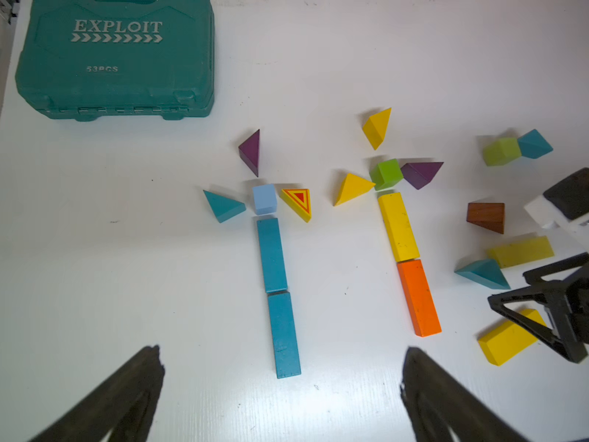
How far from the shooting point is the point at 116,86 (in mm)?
309

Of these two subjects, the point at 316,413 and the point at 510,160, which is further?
the point at 510,160

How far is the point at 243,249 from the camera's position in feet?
1.089

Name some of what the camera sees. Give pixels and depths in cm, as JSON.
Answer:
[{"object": "yellow bar", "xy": [397, 231], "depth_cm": 35.2}, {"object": "orange bar", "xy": [419, 299], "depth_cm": 33.3}, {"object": "pale blue cube", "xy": [265, 199], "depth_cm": 32.2}, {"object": "purple wedge", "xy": [250, 151], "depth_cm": 33.7}, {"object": "red-marked yellow wedge", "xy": [298, 203], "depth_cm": 33.0}, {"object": "teal EXPLOIT tool case", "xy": [112, 61], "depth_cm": 31.6}]

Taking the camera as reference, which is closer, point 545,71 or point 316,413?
point 316,413

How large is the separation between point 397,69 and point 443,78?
0.270 feet

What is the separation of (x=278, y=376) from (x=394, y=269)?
201mm

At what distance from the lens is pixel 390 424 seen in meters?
0.305

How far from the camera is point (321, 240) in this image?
0.348m

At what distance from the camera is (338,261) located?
13.56 inches

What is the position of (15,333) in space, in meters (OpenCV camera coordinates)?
(-0.335, 0.127, 0.278)

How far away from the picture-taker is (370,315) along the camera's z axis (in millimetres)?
333

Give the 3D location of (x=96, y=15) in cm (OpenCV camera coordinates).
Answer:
(-27.9, -27.1, 33.2)

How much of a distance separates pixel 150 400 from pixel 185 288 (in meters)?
0.246

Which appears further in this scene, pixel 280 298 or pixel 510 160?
pixel 510 160

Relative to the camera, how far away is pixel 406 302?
0.343 metres

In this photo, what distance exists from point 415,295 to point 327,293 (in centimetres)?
11.4

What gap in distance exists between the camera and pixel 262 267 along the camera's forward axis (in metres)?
0.317
